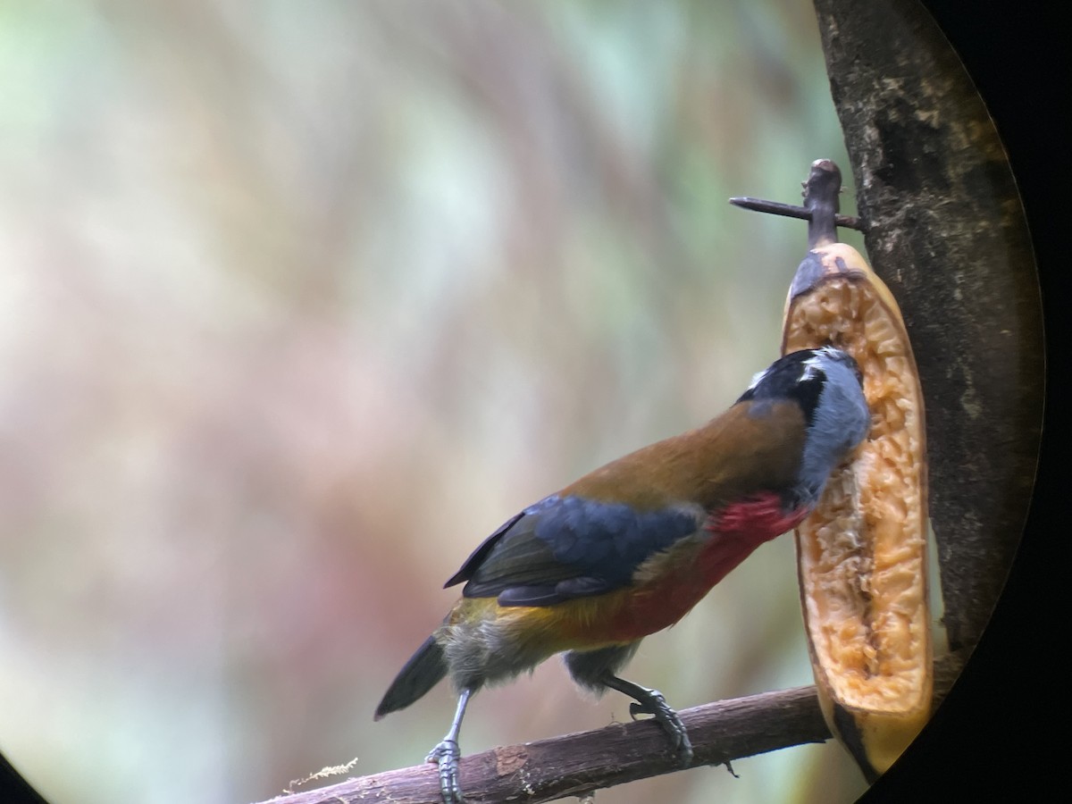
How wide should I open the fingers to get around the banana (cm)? 4.0 centimeters
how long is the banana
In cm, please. 19.0 centimeters
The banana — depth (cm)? 34.7 centimeters
